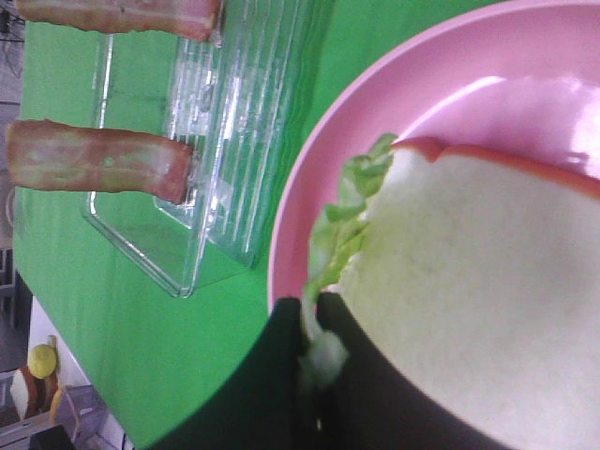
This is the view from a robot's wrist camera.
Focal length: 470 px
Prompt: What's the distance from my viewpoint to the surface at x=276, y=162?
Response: approximately 26.6 centimetres

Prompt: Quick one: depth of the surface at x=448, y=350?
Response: approximately 16.7 centimetres

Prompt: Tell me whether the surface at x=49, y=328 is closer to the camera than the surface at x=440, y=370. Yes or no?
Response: no

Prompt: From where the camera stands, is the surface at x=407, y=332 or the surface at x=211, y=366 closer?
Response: the surface at x=407, y=332

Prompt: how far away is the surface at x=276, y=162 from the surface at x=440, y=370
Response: approximately 14.3 centimetres

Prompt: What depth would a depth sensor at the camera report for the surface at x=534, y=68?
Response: approximately 15.9 centimetres

